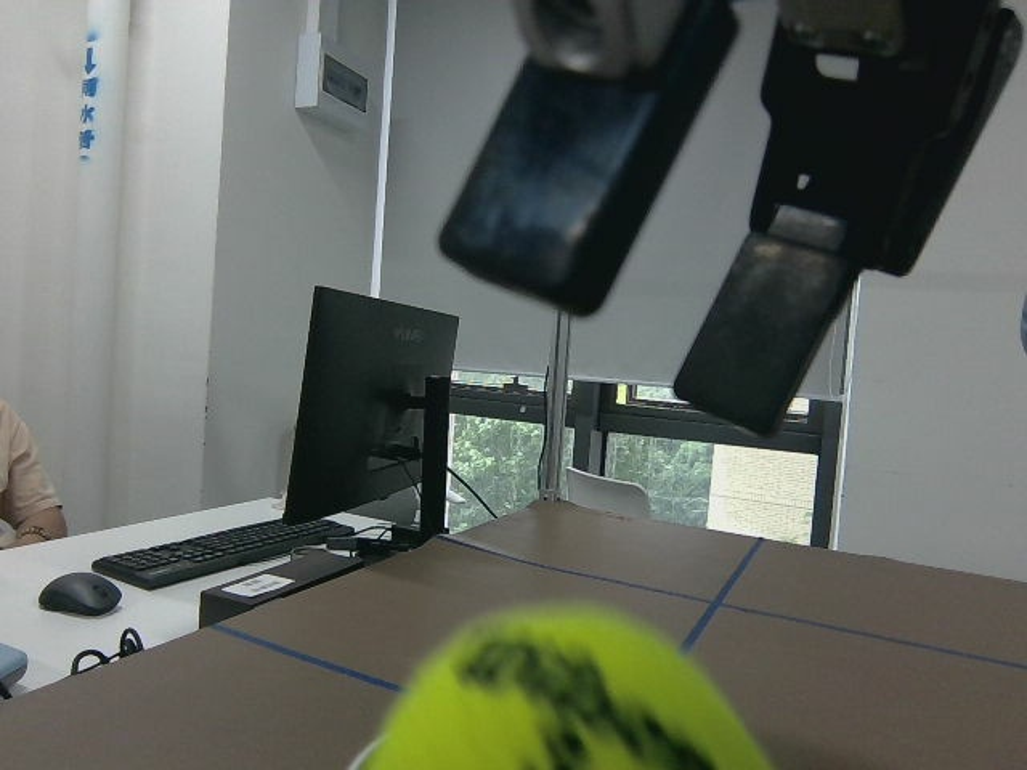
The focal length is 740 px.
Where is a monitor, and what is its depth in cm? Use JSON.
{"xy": [373, 421], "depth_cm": 113.3}
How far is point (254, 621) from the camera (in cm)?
72.3
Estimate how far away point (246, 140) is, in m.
2.31
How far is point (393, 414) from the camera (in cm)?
119.7
